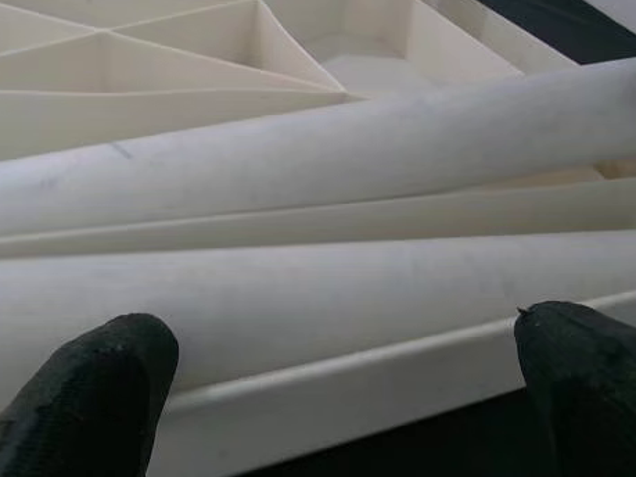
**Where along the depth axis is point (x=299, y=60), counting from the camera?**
22.4 cm

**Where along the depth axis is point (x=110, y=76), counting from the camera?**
20.5 cm

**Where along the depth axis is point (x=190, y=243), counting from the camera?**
12.6 cm

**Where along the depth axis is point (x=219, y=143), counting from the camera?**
13.2 cm

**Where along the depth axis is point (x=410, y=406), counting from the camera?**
13.4 cm

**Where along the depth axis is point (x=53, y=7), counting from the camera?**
24.5 cm

